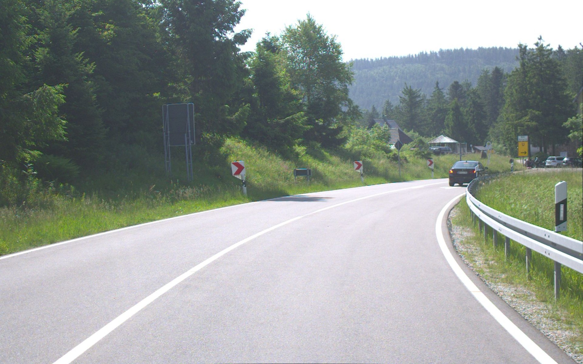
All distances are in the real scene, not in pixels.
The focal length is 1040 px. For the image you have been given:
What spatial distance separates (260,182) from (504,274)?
3343 cm

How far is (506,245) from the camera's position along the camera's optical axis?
17.6m

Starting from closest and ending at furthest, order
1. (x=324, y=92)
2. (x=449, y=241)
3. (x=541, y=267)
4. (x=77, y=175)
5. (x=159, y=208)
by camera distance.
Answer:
(x=541, y=267) → (x=449, y=241) → (x=159, y=208) → (x=77, y=175) → (x=324, y=92)

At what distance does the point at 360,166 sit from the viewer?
69.8 metres

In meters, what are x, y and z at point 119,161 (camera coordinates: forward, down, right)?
(39.16, -0.61, -6.41)

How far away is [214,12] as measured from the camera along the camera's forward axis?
152 ft

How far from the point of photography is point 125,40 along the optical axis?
4117 cm

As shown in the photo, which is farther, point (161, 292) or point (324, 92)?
point (324, 92)

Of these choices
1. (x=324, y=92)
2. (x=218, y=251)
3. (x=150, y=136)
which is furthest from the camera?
(x=324, y=92)

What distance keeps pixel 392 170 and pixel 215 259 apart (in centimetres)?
6116

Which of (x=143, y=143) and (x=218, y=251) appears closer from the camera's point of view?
(x=218, y=251)

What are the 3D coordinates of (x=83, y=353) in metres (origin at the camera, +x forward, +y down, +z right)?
(8.23, 1.37, -1.63)

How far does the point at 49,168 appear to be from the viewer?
35.0 m

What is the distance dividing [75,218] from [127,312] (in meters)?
12.1

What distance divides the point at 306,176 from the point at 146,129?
12384mm

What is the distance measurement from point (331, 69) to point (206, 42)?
106 ft

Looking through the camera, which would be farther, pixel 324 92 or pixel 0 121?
pixel 324 92

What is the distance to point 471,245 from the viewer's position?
19.3 meters

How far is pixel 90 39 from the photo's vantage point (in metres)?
39.6

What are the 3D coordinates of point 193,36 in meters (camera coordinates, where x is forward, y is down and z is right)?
(47.62, -6.47, -4.38)

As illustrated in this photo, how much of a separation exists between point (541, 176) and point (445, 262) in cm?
3862

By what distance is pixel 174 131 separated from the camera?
132 feet

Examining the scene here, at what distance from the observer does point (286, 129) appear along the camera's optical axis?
6096 centimetres
